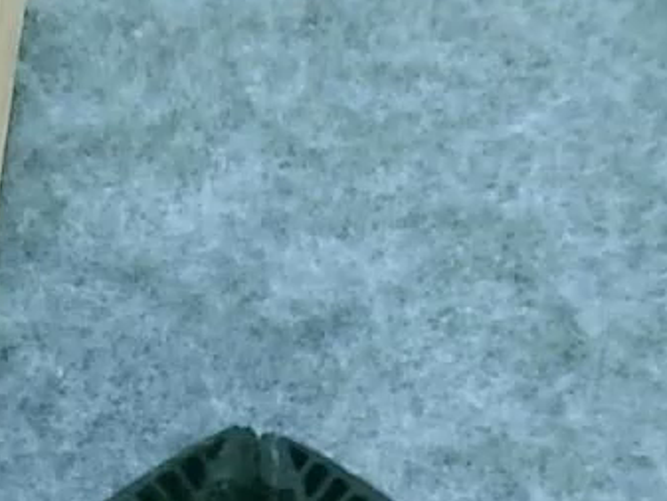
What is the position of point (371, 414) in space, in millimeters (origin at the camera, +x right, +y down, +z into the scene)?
(6, 25, 136)

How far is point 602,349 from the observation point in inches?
5.31

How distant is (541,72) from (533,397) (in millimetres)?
51

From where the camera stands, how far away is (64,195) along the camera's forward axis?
0.485 ft

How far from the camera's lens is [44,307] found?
0.144 metres

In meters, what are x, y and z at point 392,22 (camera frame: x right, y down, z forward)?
(0.010, -0.037, 0.148)

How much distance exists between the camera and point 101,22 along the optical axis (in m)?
0.153

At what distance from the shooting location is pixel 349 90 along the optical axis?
0.146 meters

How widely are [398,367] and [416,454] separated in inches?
0.53

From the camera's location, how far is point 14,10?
0.150 meters

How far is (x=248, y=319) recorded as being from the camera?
14.1cm

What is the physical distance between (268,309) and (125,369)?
0.081 ft

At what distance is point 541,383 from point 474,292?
17 mm

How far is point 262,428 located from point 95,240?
41 millimetres

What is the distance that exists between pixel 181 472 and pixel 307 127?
60 mm

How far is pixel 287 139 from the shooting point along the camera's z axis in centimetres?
14.6

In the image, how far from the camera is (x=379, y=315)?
0.139 m

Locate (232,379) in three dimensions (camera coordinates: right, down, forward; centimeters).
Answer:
(-1.6, 2.0, 13.9)
